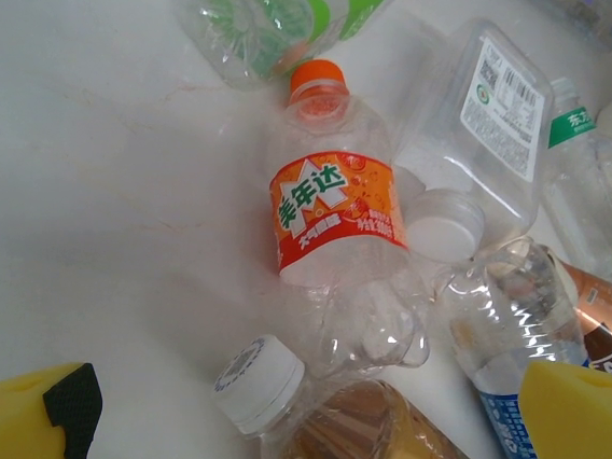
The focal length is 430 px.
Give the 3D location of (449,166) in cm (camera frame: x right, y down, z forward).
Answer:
(7.4, -3.2, 21.7)

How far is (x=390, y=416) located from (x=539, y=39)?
1.482 feet

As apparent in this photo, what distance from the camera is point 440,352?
9.21 inches

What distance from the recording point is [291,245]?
0.17m

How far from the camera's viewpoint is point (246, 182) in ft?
0.68

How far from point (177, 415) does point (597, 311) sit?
0.24 metres

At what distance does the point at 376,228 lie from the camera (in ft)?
0.54

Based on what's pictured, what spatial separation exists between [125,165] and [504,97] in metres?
0.22

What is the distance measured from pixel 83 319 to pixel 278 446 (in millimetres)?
83

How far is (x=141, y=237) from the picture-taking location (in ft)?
0.57

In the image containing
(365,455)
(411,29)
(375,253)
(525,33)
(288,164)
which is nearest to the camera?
(365,455)

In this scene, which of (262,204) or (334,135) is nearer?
(334,135)

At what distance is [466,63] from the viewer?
249 mm

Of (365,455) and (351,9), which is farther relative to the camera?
(351,9)

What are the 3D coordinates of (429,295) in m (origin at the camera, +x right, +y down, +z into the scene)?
(0.068, 0.037, 0.236)

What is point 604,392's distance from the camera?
7.3cm

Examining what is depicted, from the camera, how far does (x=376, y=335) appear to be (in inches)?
5.94

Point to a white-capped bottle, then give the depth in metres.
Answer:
(263,381), 0.135 metres
